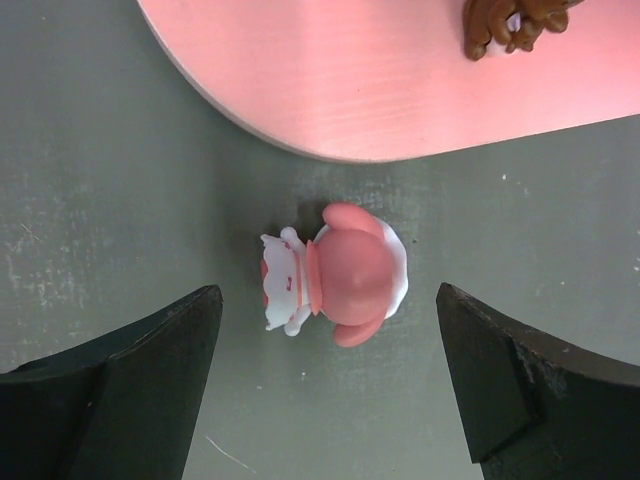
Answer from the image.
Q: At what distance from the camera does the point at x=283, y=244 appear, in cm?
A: about 15.1 cm
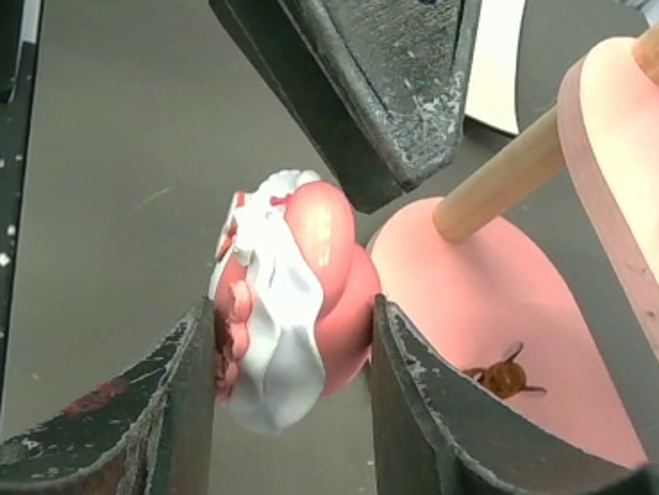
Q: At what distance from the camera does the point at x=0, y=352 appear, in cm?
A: about 32.0 cm
